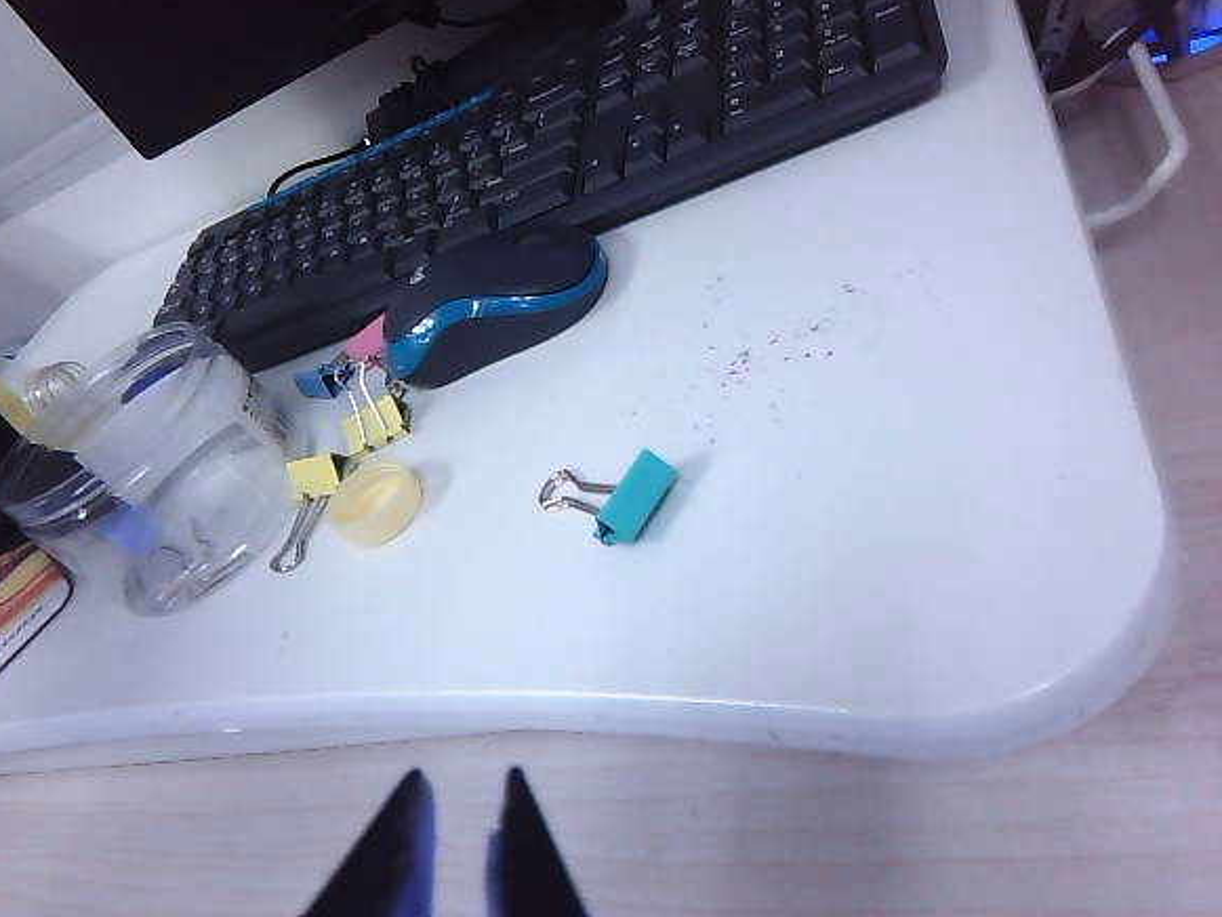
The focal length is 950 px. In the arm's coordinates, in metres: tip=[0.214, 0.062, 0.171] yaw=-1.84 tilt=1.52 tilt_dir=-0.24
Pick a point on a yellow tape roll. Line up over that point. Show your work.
Yellow tape roll: pixel (375, 505)
Spot straight below the gripper: below the picture
Error right in the picture ≈ -0.116 m
Error up in the picture ≈ 0.195 m
Picture right, in the arm's axes = (cos(yaw), sin(yaw)) = (cos(-1.84), sin(-1.84)) = (-0.266, -0.964)
Picture up, in the arm's axes = (-sin(yaw), cos(yaw)) = (0.964, -0.266)
Move = error right × picture right + error up × picture up = -0.116 × (-0.266, -0.964) + 0.195 × (0.964, -0.266) = (0.219, 0.060) m
New position = tip + move = (0.214, 0.062) + (0.219, 0.060) = (0.433, 0.122) m
Distance to move = √(0.219² + 0.060²) = 0.227 m
Lined up to begin with (within 0.02 m)? 0.227 ≥ 0.02, so no
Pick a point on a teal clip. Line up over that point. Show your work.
Teal clip: pixel (625, 497)
Spot straight below the gripper: below the picture
Error right in the picture ≈ -0.021 m
Error up in the picture ≈ 0.146 m
Picture right, in the arm's axes = (cos(yaw), sin(yaw)) = (cos(-1.84), sin(-1.84)) = (-0.266, -0.964)
Picture up, in the arm's axes = (-sin(yaw), cos(yaw)) = (0.964, -0.266)
Move = error right × picture right + error up × picture up = -0.021 × (-0.266, -0.964) + 0.146 × (0.964, -0.266) = (0.146, -0.019) m
New position = tip + move = (0.214, 0.062) + (0.146, -0.019) = (0.360, 0.043) m
Distance to move = √(0.146² + (-0.019)²) = 0.147 m
Lined up to begin with (within 0.02 m)? 0.147 ≥ 0.02, so no
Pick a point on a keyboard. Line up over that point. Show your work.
Keyboard: pixel (571, 108)
Spot straight below the gripper: below the picture
Error right in the picture ≈ -0.021 m
Error up in the picture ≈ 0.388 m
Picture right, in the arm's axes = (cos(yaw), sin(yaw)) = (cos(-1.84), sin(-1.84)) = (-0.266, -0.964)
Picture up, in the arm's axes = (-sin(yaw), cos(yaw)) = (0.964, -0.266)
Move = error right × picture right + error up × picture up = -0.021 × (-0.266, -0.964) + 0.388 × (0.964, -0.266) = (0.380, -0.083) m
New position = tip + move = (0.214, 0.062) + (0.380, -0.083) = (0.594, -0.021) m
Distance to move = √(0.380² + (-0.083)²) = 0.389 m
Lined up to begin with (within 0.02 m)? 0.389 ≥ 0.02, so no
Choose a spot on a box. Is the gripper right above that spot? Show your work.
Box: pixel (194, 467)
Spot straight below the gripper: below the picture
Error right in the picture ≈ -0.181 m
Error up in the picture ≈ 0.221 m
Picture right, in the arm's axes = (cos(yaw), sin(yaw)) = (cos(-1.84), sin(-1.84)) = (-0.266, -0.964)
Picture up, in the arm's axes = (-sin(yaw), cos(yaw)) = (0.964, -0.266)
Move = error right × picture right + error up × picture up = -0.181 × (-0.266, -0.964) + 0.221 × (0.964, -0.266) = (0.261, 0.116) m
New position = tip + move = (0.214, 0.062) + (0.261, 0.116) = (0.475, 0.178) m
Distance to move = √(0.261² + 0.116²) = 0.286 m
Lined up (within 0.02 m)? 0.286 ≥ 0.02, so no
